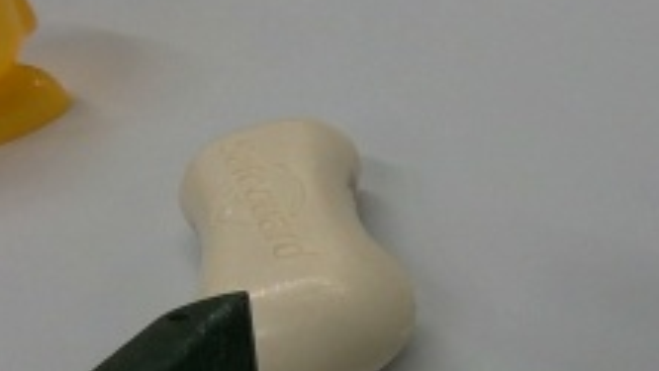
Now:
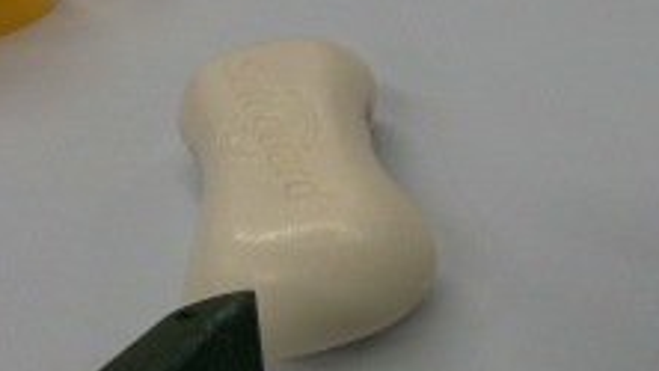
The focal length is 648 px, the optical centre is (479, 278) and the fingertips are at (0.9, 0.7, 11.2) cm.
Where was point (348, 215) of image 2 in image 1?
[332, 270]
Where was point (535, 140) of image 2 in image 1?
[514, 202]
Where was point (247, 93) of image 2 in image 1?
[240, 169]
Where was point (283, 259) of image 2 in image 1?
[272, 313]
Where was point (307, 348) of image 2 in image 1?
out of view
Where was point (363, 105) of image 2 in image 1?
[348, 175]
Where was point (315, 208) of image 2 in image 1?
[302, 266]
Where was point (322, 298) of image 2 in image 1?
[308, 347]
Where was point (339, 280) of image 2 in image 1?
[325, 330]
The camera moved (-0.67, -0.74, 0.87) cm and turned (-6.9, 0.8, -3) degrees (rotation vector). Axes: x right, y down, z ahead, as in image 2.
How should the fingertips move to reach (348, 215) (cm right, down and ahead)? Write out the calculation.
Same point in image 1: (332, 270)
Lens distortion: small
With the camera's turn undone = (332, 270) rotated by (6.9, -0.8, 3) degrees = (324, 183)
Disparity in y = 183 - 215 = -32 px
Pixels from centre = 183 - 278 = -95 px
Depth = (focal length * move down - pixels from centre * move ahead) / disparity = (648 * (-0.74) - (-95) * 0.87) / (-32) = (-479.52 - (-82.65)) / (-32) = -396.87 / (-32) = 12.4 cm
Right of the camera = (x - centre x) * depth / focal length = (348 - 479) * 12.4 / 648 = -2.5 cm
Down from the camera = (y - centre y) * depth / focal length = (215 - 278) * 12.4 / 648 = -1.2 cm
From the fingertips = (right, down, depth) - fingertips = (-2.5, -1.2, 12.4) - (0.9, 0.7, 11.2) = (-3.4, -1.9, 1.2) cm
Between the fingers? no
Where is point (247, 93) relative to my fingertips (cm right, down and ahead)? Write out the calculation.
Same point in image 1: (240, 169)
Lens distortion: small
With the camera's turn undone = (240, 169) rotated by (6.9, -0.8, 3) degrees = (231, 73)
Disparity in y = 73 - 93 = -20 px
Pixels from centre = 73 - 278 = -205 px
Depth = (focal length * move down - pixels from centre * move ahead) / disparity = (648 * (-0.74) - (-205) * 0.87) / (-20) = (-479.52 - (-178.35)) / (-20) = -301.17 / (-20) = 15.1 cm
Right of the camera = (x - centre x) * depth / focal length = (247 - 479) * 15.1 / 648 = -5.4 cm
Down from the camera = (y - centre y) * depth / focal length = (93 - 278) * 15.1 / 648 = -4.3 cm
From the fingertips = (right, down, depth) - fingertips = (-5.4, -4.3, 15.1) - (0.9, 0.7, 11.2) = (-6.3, -5.0, 3.9) cm
Between the fingers? no
